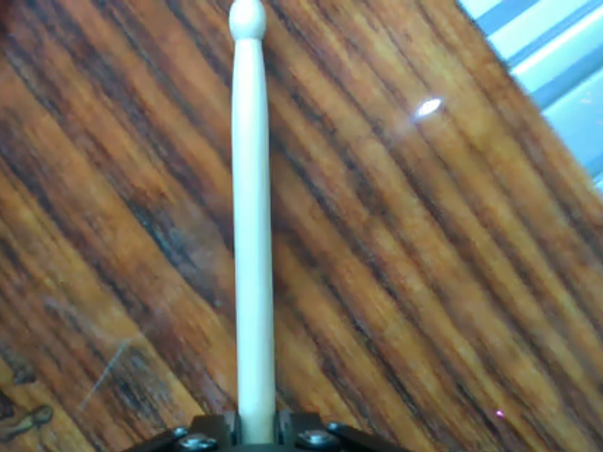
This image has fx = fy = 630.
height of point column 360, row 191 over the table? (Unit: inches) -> 0.0 inches
